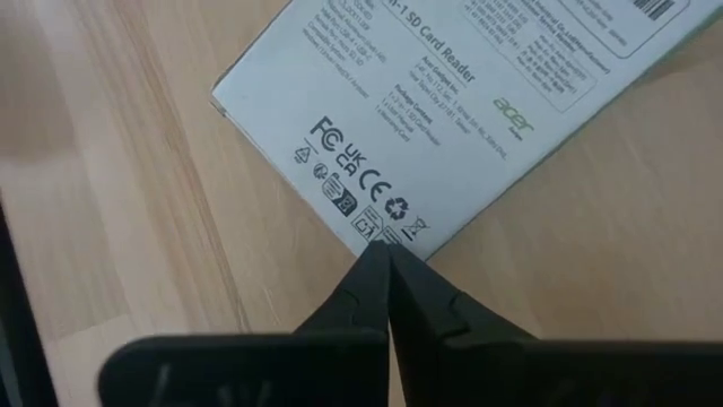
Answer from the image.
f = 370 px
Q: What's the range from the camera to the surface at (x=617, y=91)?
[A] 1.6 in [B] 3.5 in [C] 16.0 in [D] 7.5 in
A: B
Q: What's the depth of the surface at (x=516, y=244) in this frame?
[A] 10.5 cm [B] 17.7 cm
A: A
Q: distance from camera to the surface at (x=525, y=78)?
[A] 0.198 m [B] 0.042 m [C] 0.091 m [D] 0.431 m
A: C
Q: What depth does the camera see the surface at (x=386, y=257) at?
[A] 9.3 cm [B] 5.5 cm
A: A
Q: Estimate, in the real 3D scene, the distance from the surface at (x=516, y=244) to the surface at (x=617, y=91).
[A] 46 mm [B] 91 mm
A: A
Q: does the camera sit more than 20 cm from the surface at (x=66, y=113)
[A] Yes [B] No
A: B
